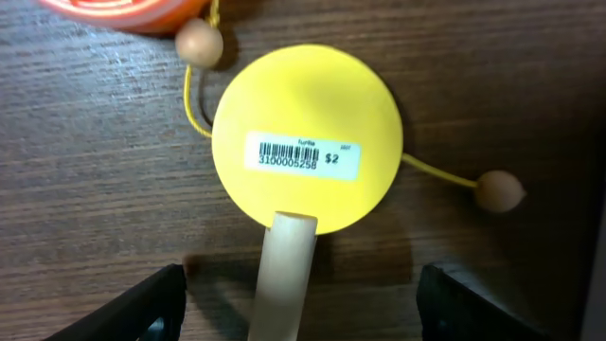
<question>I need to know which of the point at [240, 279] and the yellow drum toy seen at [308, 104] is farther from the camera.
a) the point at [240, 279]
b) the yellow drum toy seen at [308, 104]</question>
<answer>a)</answer>
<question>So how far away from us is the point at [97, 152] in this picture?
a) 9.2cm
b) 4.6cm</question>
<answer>a)</answer>
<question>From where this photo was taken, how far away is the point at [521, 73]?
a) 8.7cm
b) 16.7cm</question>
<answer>a)</answer>
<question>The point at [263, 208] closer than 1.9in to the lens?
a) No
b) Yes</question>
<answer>a)</answer>
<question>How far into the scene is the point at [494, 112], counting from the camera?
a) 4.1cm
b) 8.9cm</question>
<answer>b)</answer>
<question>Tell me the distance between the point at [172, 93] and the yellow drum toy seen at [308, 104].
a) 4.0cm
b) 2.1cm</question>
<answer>a)</answer>
